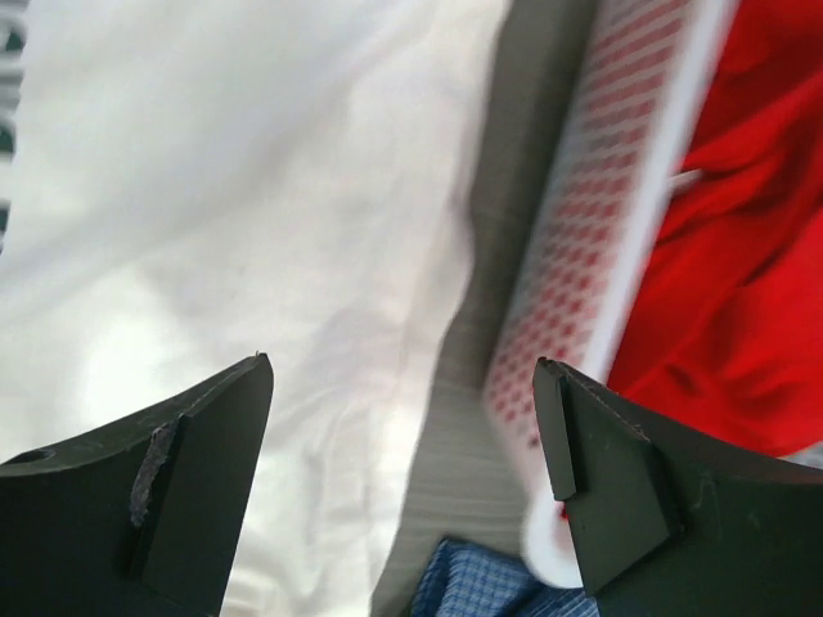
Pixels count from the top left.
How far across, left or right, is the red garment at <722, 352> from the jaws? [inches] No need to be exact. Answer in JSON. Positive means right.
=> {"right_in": 5}
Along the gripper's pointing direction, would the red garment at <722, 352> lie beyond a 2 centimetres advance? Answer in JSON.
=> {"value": true}
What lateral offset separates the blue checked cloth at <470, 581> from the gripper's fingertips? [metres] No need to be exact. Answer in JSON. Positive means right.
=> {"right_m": 0.04}
